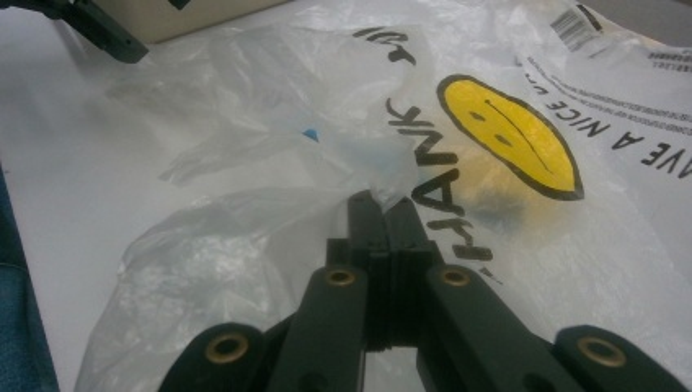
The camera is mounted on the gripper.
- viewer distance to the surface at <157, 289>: 175 millimeters
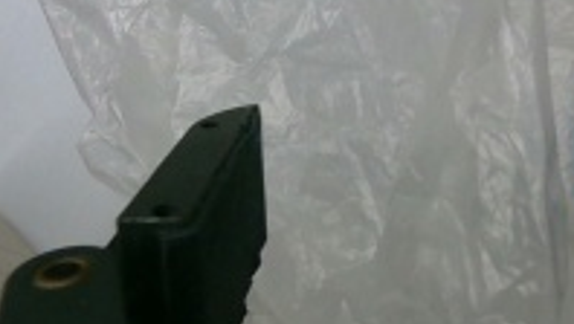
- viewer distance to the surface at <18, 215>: 261 millimeters
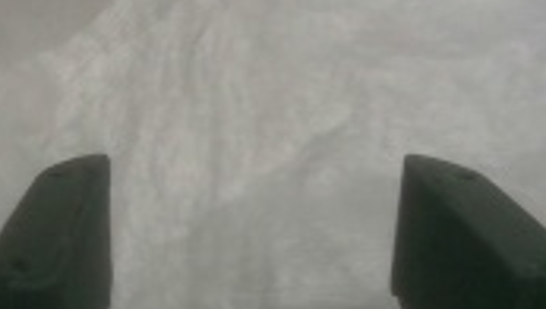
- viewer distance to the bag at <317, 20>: 162 millimeters
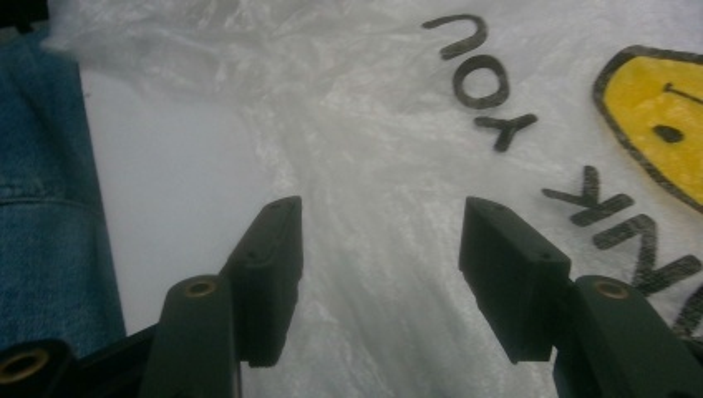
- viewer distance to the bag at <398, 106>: 175 millimeters
